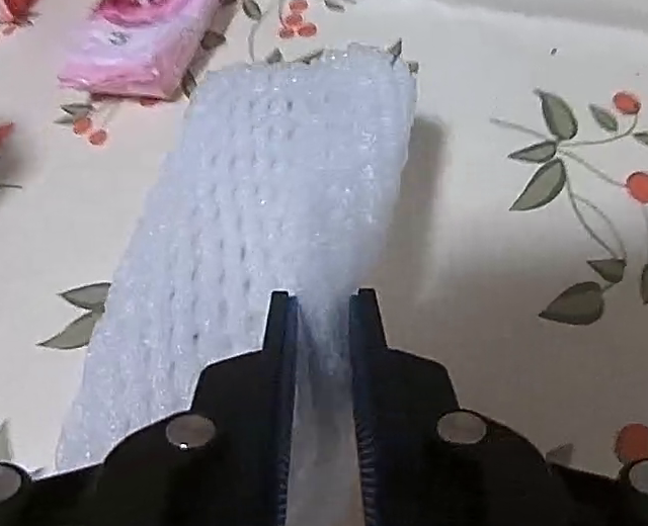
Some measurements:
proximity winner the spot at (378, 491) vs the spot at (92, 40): the spot at (378, 491)
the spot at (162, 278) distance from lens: 14.7 cm
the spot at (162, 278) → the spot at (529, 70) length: 14.1 cm
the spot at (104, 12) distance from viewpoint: 21.3 cm
